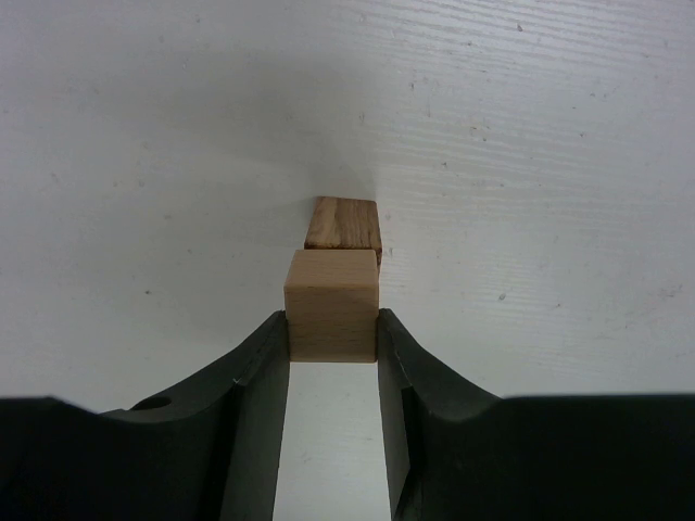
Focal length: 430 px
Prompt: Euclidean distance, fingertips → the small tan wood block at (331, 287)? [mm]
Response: 20 mm.

